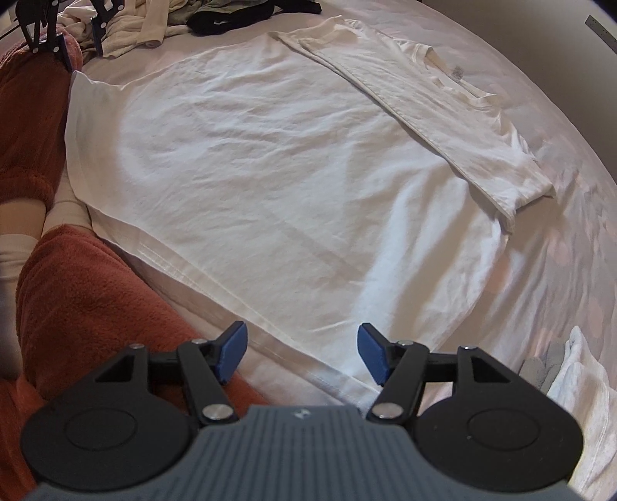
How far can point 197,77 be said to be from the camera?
333mm

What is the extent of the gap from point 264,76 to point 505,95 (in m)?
0.59

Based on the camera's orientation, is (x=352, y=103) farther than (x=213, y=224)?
Yes

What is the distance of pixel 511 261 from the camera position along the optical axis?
0.29 m

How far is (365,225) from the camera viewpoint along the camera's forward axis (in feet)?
0.89

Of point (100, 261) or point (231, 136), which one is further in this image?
point (231, 136)

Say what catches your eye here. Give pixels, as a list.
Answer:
- bed (558, 239)

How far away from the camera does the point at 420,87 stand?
40.0cm

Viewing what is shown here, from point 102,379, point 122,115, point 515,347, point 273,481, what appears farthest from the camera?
point 122,115

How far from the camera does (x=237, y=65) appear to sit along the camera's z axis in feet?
1.16

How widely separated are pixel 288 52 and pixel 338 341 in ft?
1.44

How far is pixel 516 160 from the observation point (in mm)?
366

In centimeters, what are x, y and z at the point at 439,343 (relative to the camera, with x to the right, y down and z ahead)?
(12.1, 7.5, 23.5)

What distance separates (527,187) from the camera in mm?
339

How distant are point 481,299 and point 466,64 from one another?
2.070ft

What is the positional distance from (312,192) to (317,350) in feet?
0.48

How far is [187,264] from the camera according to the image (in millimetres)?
232

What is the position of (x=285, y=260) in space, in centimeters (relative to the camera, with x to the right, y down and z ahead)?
(-1.6, 0.1, 24.5)
